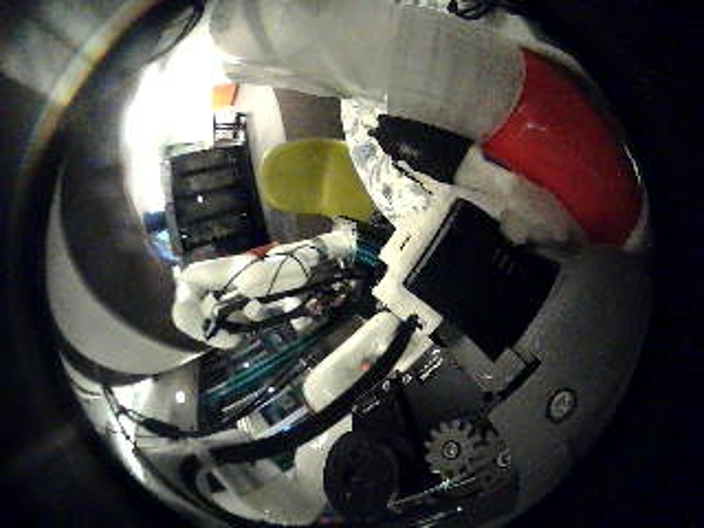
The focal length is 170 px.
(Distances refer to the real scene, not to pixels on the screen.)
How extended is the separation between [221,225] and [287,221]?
1.667 meters

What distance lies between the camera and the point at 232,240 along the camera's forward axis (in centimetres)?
302.9

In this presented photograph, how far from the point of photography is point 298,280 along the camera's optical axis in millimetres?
437

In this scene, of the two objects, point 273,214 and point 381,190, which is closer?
point 381,190

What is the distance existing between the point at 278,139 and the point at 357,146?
224.4 centimetres

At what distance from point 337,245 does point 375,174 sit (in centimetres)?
28.6

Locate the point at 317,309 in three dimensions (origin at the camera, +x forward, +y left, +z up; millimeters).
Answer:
(407, 79, -122)

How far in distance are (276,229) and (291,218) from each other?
717 millimetres

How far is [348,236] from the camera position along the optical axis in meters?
0.657

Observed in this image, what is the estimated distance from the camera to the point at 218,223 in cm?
277.9

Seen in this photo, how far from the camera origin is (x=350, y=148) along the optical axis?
45.0 cm

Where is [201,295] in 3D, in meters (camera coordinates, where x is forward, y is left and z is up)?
(0.344, 0.391, -0.094)

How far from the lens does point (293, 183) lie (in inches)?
35.22

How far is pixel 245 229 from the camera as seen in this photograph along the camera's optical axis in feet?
10.435

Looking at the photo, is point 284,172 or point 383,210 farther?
point 284,172

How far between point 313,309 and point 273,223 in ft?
9.480

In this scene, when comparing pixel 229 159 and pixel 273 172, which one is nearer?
pixel 273 172

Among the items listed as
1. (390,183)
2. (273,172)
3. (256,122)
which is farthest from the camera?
(256,122)

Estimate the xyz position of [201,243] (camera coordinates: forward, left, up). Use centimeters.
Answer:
(259.2, 290.9, 34.0)

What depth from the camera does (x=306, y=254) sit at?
502 mm

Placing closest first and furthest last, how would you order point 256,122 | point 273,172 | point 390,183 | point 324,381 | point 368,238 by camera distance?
point 324,381 → point 390,183 → point 368,238 → point 273,172 → point 256,122

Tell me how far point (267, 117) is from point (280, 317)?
3089 mm

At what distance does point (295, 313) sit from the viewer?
398 millimetres
